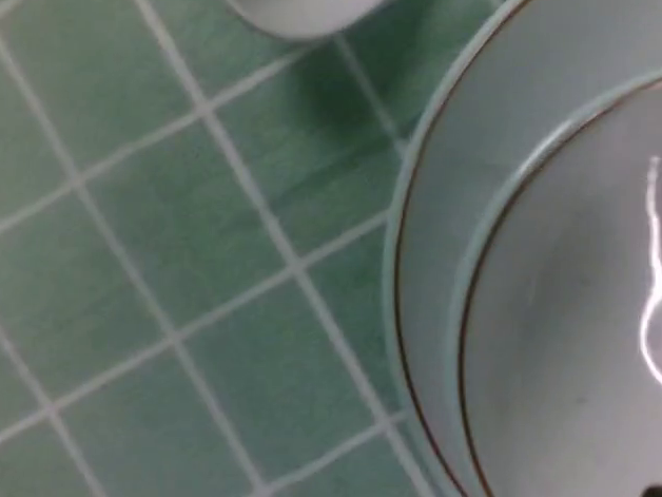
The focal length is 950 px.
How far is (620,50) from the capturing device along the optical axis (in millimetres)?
236

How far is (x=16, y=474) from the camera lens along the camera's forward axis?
0.260 metres

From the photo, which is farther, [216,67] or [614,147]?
[216,67]

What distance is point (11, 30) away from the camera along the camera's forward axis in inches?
10.17

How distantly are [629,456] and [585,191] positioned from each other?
68 mm

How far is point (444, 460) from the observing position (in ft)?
0.763

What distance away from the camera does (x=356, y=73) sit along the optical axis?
251mm

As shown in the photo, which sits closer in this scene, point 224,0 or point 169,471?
point 224,0

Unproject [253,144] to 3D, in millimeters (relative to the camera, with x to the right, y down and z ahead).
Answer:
(-20, -27, 254)

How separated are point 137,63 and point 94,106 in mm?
16

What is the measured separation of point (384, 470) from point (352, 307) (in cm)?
4.4

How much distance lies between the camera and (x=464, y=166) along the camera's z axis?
23.6 centimetres

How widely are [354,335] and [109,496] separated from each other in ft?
0.261

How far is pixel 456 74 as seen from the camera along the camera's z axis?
0.229m

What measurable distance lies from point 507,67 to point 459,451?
0.310 feet

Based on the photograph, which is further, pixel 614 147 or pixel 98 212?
pixel 98 212

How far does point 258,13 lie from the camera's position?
9.11 inches

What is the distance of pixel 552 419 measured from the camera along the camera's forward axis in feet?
0.778

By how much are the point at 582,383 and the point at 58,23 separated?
0.164 metres

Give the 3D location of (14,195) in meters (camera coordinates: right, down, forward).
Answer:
(-0.083, -0.014, 0.259)

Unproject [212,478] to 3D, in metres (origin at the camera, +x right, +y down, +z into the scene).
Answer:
(-0.032, 0.062, 0.255)
